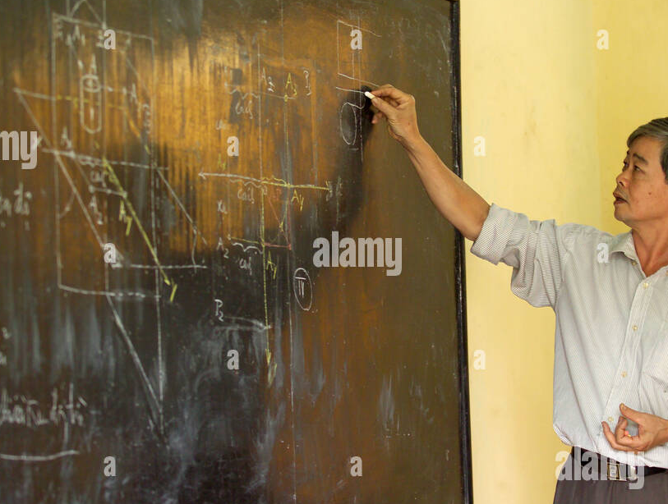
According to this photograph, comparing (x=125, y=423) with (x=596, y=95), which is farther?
(x=596, y=95)

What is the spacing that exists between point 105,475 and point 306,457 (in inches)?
21.9

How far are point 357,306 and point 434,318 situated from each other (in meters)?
0.33

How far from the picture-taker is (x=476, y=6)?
3.01 m

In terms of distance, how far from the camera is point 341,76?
7.92 ft

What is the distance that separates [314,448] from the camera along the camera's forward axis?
2.23 meters

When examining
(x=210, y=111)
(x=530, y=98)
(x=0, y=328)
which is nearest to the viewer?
(x=0, y=328)

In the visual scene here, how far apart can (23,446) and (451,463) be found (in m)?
1.35

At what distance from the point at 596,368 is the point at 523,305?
0.85 metres

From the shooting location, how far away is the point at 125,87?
193 centimetres

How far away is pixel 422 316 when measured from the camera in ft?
8.53

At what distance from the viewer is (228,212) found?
2.10 metres

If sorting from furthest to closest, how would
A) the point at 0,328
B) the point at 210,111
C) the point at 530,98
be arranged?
1. the point at 530,98
2. the point at 210,111
3. the point at 0,328

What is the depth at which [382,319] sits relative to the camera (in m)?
2.48

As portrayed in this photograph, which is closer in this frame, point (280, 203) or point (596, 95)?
point (280, 203)

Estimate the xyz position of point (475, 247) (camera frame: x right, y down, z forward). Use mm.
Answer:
(373, -12, 2336)

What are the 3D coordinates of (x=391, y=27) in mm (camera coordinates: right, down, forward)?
(166, -645, 2587)

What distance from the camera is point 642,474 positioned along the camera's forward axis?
7.05 feet

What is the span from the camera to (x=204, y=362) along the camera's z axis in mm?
2021

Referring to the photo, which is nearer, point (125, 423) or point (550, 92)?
point (125, 423)

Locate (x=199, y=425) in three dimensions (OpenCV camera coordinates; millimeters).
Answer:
(-303, 391, 1992)

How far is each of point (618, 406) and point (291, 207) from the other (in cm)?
96

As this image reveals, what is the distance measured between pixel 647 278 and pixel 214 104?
3.91 feet
